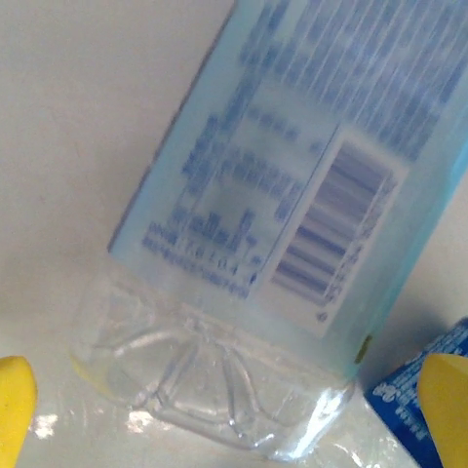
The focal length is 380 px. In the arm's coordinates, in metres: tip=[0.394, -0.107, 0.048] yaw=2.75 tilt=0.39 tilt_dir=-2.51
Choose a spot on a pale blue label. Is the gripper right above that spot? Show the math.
Pale blue label: pixel (296, 175)
Going straight down, the gripper lands at: (205, 331)
Gap right in the picture ≈ 0.030 m
Gap up in the picture ≈ 0.049 m
Picture right, in the arm's axes = (cos(yaw), sin(yaw)) = (cos(2.75), sin(2.75)) = (-0.924, 0.382)
Picture up, in the arm's axes = (-sin(yaw), cos(yaw)) = (-0.382, -0.924)
Move = gap right × picture right + gap up × picture up = 0.030 × (-0.924, 0.382) + 0.049 × (-0.382, -0.924) = (-0.046, -0.034) m
New position = tip + move = (0.394, -0.107) + (-0.046, -0.034) = (0.348, -0.141) m
Distance to move = √((-0.046)² + (-0.034)²) = 0.057 m
Lined up (within 0.02 m)? 0.057 ≥ 0.02, so no
